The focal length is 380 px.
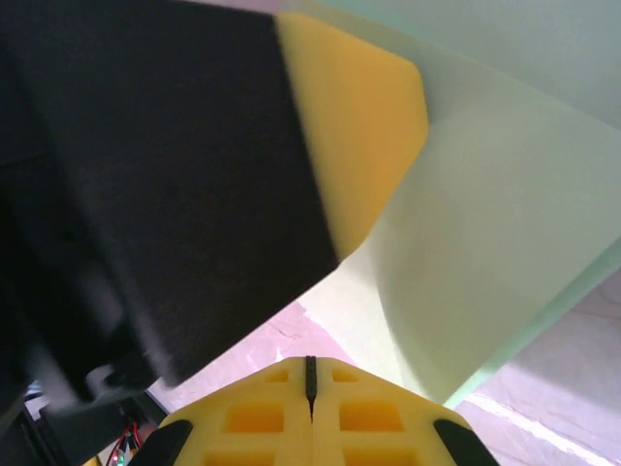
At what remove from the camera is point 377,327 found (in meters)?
0.115

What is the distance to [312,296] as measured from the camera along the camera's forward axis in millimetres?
130

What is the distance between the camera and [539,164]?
0.071m

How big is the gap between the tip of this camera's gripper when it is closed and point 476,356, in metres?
0.042

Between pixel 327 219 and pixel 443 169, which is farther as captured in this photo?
pixel 443 169

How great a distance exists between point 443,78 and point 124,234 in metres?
0.066

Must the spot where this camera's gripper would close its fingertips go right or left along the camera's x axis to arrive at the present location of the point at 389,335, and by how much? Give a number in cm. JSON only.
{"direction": "right", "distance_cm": 2.3}

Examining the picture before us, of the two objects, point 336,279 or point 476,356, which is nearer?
point 476,356

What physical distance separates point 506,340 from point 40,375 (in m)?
0.093

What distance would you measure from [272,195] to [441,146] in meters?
0.048

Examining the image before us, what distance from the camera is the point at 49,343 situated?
57mm

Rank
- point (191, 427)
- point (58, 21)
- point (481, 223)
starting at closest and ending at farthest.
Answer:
point (58, 21), point (191, 427), point (481, 223)

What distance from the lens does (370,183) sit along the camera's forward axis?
0.058m

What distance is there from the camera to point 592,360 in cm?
7.8

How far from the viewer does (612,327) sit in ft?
0.239

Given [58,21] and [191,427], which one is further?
[191,427]

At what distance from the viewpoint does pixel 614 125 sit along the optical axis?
6.2cm

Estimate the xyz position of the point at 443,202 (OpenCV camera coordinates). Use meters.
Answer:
(0.031, -0.007, 0.087)

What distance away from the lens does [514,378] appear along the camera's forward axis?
9.1cm

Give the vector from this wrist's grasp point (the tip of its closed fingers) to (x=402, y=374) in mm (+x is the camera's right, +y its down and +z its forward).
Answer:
(28, 7, 22)

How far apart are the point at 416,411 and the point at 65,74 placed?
0.228ft

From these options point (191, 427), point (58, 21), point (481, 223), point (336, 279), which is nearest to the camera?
point (58, 21)

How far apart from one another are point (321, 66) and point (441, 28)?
3.9 centimetres

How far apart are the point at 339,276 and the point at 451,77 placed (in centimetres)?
6.4

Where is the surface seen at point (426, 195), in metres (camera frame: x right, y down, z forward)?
(0.028, -0.009, 0.089)

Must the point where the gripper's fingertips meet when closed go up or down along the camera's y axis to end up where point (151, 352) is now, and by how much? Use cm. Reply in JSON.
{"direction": "up", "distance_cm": 1.8}

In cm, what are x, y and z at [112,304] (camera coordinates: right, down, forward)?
(-3.0, 1.1, 5.9)
